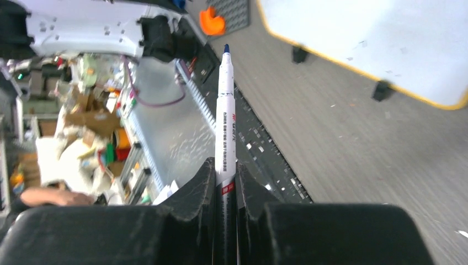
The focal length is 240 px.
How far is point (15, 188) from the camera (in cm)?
311.9
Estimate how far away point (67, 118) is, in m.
2.82
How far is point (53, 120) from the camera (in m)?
3.74
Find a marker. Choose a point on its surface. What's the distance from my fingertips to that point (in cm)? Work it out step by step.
Where the fingertips would meet: pixel (226, 164), depth ≈ 14.9 cm
Marker: pixel (224, 251), depth ≈ 9.9 cm
Ahead = object depth - fingertip depth = 9.9 - 14.9 = -5.0 cm
Right of the fingertips ≈ 0.0 cm
Down from the fingertips ≈ 3.0 cm
Distance = √(ahead² + right² + down²) = √((-5.0)² + 0.0² + 3.0²) = 5.8 cm
